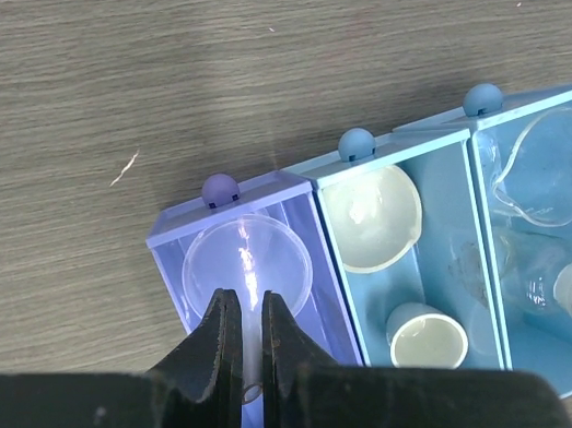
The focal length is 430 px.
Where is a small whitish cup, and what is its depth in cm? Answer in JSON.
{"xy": [425, 339], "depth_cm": 25.8}
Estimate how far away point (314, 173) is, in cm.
21.5
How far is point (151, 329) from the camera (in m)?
0.27
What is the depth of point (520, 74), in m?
0.27
